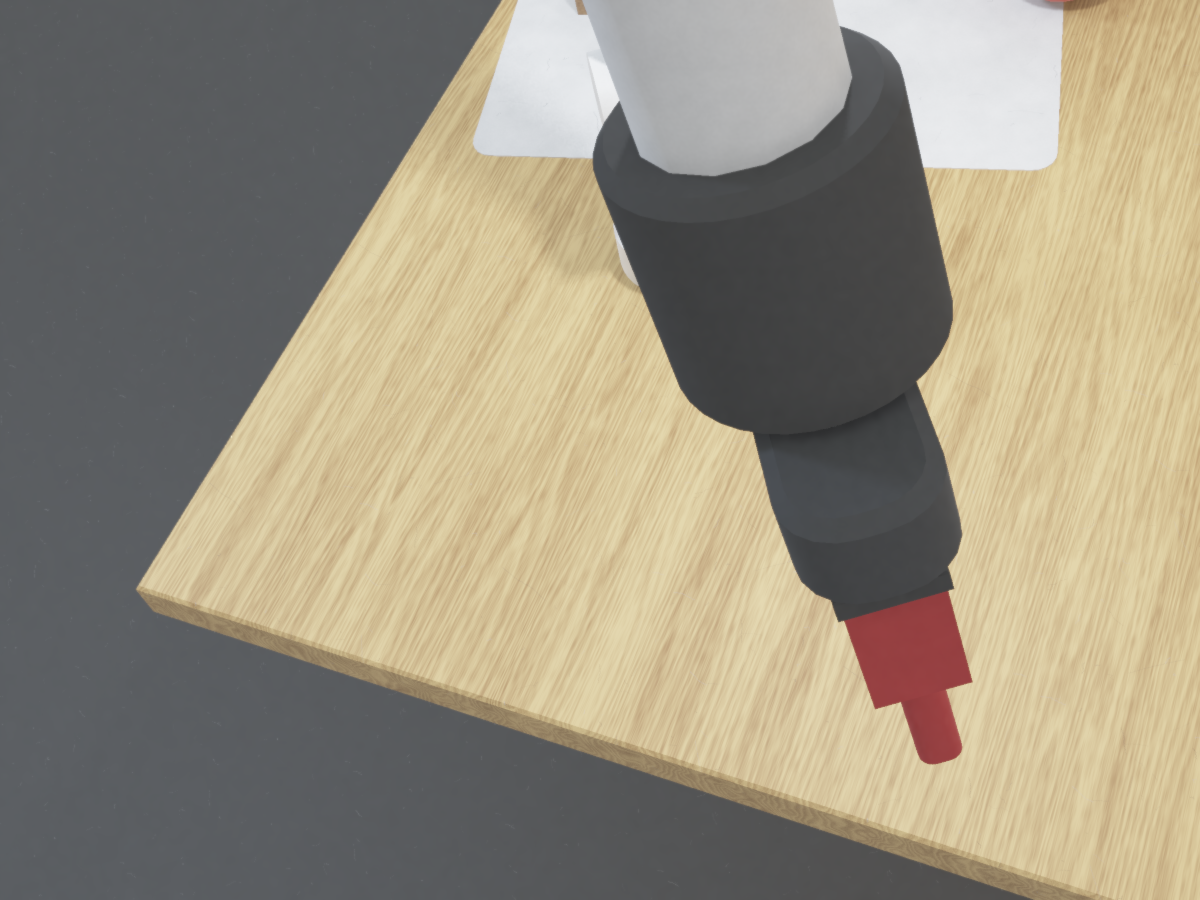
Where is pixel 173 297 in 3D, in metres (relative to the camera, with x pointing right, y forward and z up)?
(-0.557, 2.018, 0.199)

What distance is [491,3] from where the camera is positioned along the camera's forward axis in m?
2.256

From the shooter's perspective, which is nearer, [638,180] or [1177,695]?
[638,180]

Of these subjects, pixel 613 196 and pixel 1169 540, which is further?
pixel 1169 540

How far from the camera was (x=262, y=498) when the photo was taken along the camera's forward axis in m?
0.868

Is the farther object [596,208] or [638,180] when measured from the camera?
[596,208]

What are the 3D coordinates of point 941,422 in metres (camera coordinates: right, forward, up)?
(0.183, 0.827, 0.015)

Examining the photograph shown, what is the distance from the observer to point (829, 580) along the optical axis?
29.4 cm

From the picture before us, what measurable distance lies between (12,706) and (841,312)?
63.48 inches

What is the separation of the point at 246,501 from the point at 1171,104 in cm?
59.5

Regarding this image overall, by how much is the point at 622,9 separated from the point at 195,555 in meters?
0.659

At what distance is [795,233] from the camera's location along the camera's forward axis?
0.264m

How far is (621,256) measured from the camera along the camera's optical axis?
905 mm

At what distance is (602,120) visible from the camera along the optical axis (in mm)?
820

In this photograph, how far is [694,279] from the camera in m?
0.275

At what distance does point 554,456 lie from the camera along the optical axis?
854mm

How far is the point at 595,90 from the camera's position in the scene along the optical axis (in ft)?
2.670

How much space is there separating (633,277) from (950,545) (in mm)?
625

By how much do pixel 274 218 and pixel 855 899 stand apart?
117.7 cm

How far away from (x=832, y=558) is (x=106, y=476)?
170.2 centimetres

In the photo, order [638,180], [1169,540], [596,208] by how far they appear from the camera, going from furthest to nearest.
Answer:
[596,208] > [1169,540] > [638,180]

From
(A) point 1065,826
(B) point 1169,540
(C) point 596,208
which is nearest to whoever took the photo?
(A) point 1065,826

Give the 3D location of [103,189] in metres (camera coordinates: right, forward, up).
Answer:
(-0.693, 2.158, 0.363)
